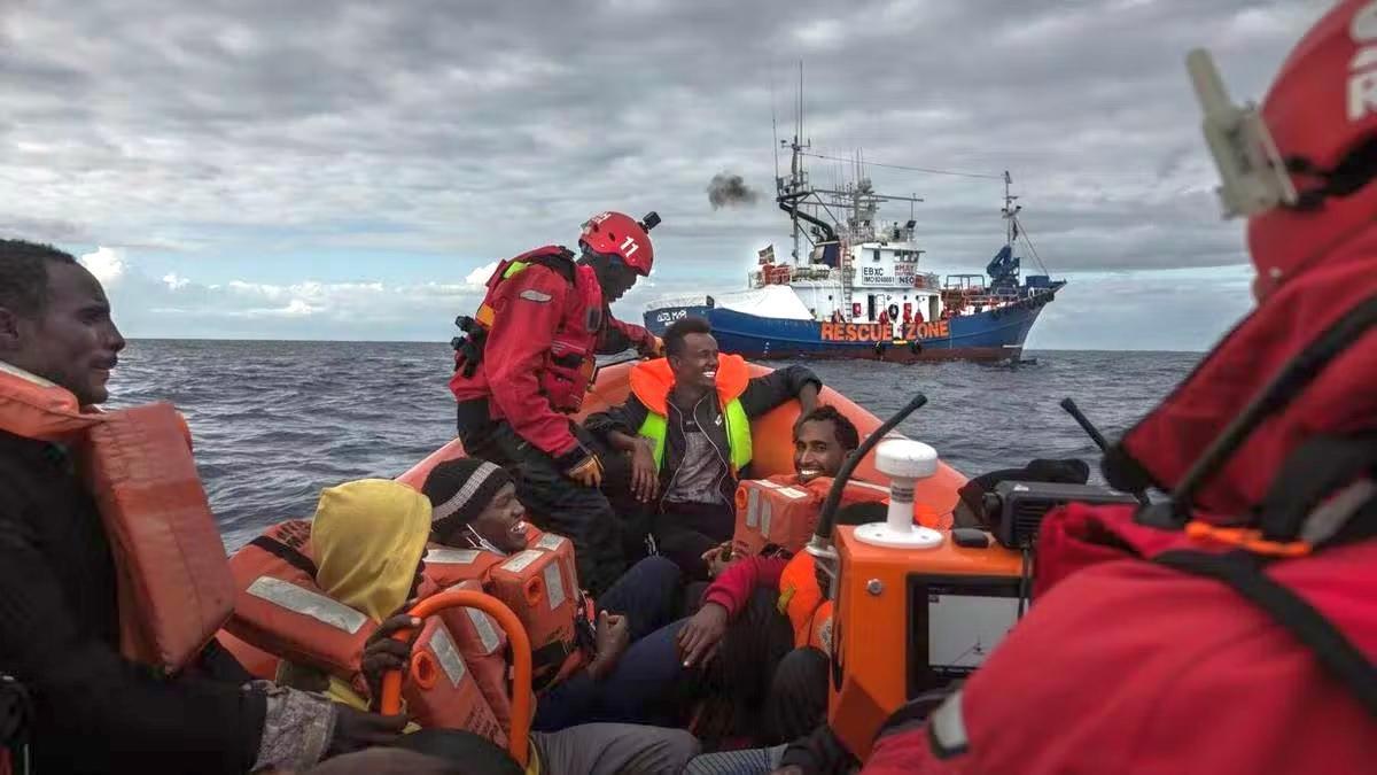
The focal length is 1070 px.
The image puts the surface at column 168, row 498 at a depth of 1.97 m.
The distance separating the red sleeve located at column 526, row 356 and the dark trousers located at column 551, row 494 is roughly 0.53 m.
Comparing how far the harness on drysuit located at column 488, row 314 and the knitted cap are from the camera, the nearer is the knitted cap.
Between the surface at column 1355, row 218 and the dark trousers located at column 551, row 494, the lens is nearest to the surface at column 1355, row 218.
